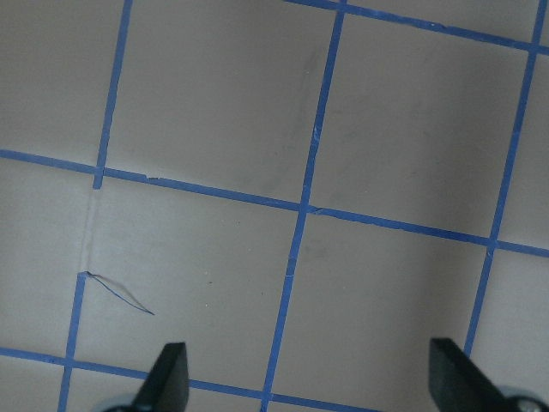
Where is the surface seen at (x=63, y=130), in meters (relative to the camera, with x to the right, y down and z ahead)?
(-0.248, -0.089, 0.464)

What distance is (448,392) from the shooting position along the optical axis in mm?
129

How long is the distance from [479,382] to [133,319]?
0.446m

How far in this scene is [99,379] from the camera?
1.609 ft

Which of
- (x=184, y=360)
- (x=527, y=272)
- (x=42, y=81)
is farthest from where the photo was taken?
(x=527, y=272)

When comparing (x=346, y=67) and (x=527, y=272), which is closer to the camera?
(x=346, y=67)

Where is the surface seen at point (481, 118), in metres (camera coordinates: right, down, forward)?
(0.246, -0.106, 0.474)

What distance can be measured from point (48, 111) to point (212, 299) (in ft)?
0.962

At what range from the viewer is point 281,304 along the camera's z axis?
0.489m

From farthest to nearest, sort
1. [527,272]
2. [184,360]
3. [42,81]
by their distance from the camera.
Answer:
[527,272] > [42,81] > [184,360]

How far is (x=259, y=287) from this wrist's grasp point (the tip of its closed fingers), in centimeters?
33.0

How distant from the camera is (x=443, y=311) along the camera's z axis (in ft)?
1.627

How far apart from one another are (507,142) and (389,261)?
0.201m

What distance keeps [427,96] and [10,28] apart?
1.602 ft

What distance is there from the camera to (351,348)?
0.497 meters

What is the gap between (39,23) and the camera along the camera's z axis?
1.482ft

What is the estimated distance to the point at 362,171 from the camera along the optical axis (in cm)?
47.7

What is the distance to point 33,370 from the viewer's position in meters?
0.485

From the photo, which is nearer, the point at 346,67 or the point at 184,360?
the point at 184,360

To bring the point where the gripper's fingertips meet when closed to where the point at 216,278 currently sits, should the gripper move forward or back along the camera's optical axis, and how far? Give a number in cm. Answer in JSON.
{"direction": "forward", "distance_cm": 32.4}

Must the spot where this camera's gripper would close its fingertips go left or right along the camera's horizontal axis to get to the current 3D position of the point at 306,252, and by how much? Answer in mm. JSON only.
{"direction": "right", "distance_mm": 26}

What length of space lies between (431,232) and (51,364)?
49.2cm

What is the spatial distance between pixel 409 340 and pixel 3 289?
500 mm

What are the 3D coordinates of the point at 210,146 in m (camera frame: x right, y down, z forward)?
(-0.076, -0.072, 0.469)

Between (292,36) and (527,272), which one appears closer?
(292,36)

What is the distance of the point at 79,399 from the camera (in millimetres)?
491

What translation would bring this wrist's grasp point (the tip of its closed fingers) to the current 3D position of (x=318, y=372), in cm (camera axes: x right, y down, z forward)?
(4.2, 14.8, 33.8)
